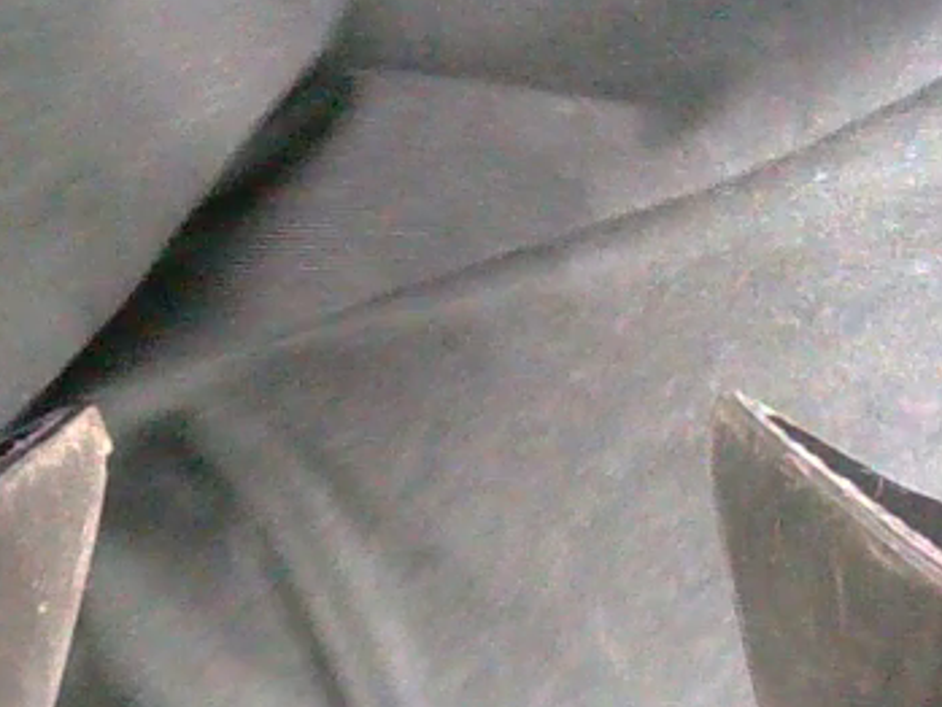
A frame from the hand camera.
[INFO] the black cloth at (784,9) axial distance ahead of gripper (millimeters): 59
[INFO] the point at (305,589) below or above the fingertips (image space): below
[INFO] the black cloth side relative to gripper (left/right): right
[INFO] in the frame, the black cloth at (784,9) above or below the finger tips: above
